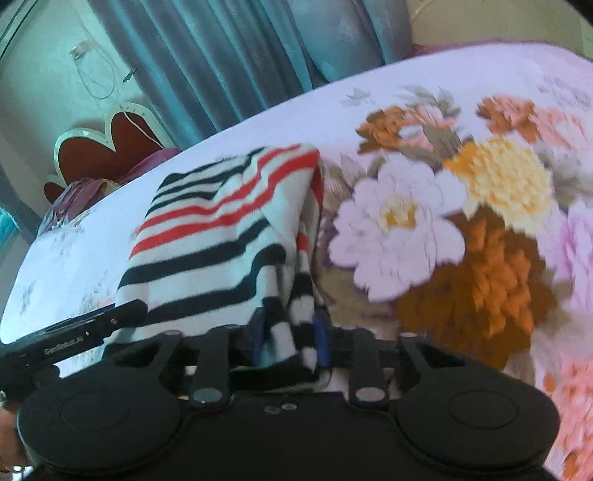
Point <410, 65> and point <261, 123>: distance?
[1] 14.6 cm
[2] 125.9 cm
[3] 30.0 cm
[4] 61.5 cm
[3]
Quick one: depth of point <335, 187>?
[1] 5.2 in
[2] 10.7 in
[2]
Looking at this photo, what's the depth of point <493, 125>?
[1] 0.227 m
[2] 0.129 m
[1]
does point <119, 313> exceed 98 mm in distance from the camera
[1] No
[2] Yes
[2]
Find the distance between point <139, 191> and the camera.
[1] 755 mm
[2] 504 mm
[2]
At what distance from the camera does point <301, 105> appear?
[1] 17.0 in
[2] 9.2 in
[1]
